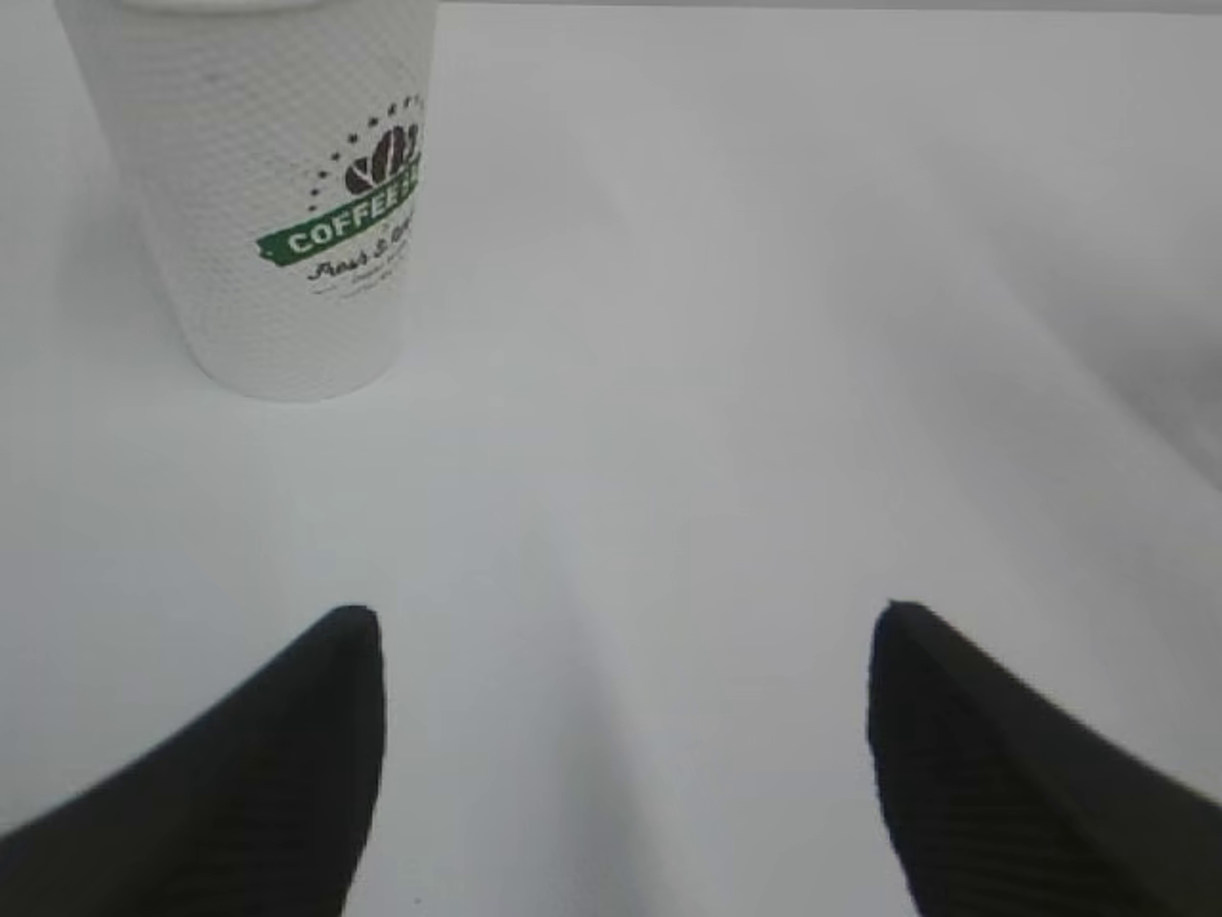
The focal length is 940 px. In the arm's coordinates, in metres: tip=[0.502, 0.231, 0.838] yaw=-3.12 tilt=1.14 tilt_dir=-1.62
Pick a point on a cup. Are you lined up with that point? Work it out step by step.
Cup: at (268, 190)
Going straight down, the gripper lands at: (549, 890)
Error right in the picture: about -0.074 m
Error up in the picture: about 0.109 m
Picture right, in the arm's axes = (cos(yaw), sin(yaw)) = (cos(-3.12), sin(-3.12)) = (-1.000, -0.022)
Picture up, in the arm's axes = (-sin(yaw), cos(yaw)) = (0.022, -1.000)
Move = error right * picture right + error up * picture up = -0.074 * (-1.000, -0.022) + 0.109 * (0.022, -1.000) = (0.076, -0.107) m
New position = tip + move = (0.502, 0.231) + (0.076, -0.107) = (0.578, 0.124) m
Distance to move = sqrt(0.076^2 + (-0.107)^2) = 0.131 m
Lined up (within 0.02 m)? 0.131 >= 0.02, so no
